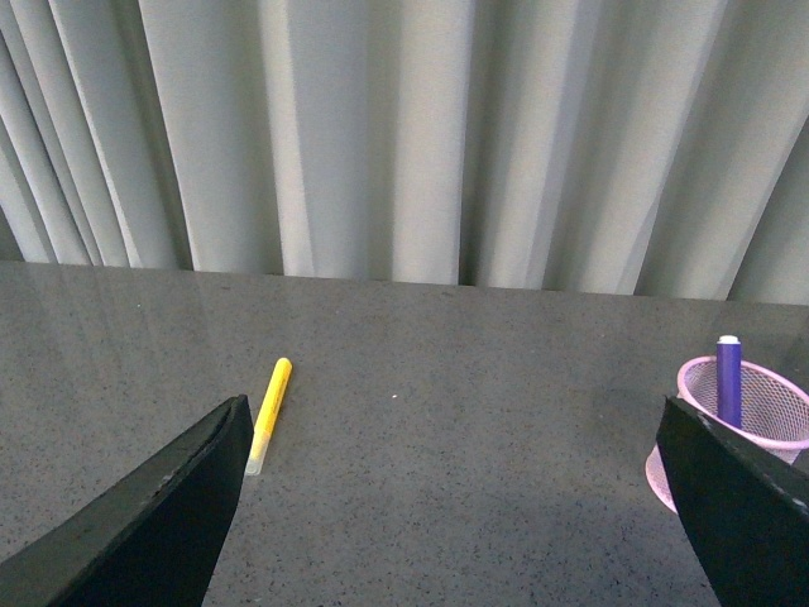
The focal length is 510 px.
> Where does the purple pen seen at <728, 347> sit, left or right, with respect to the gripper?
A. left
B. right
B
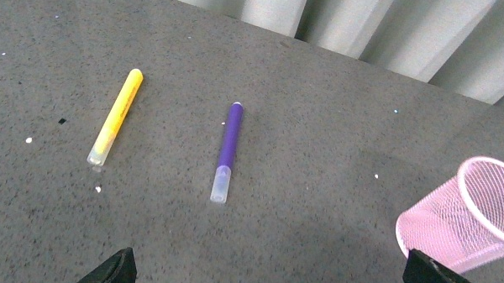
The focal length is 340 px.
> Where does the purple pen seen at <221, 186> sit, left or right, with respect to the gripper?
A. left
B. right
A
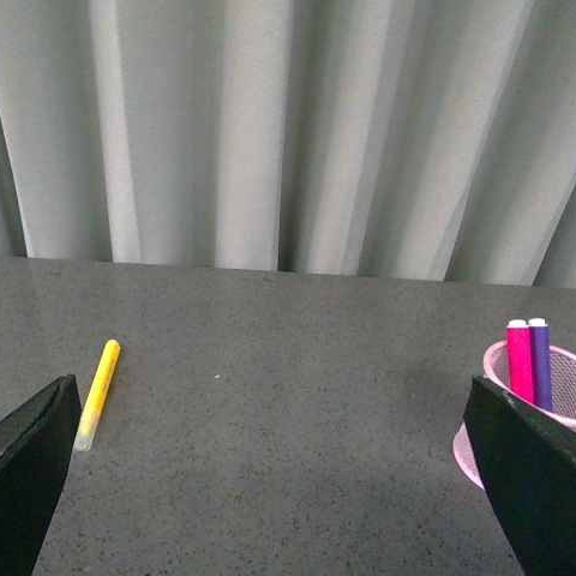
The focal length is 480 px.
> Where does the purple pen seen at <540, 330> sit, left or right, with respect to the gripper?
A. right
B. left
A
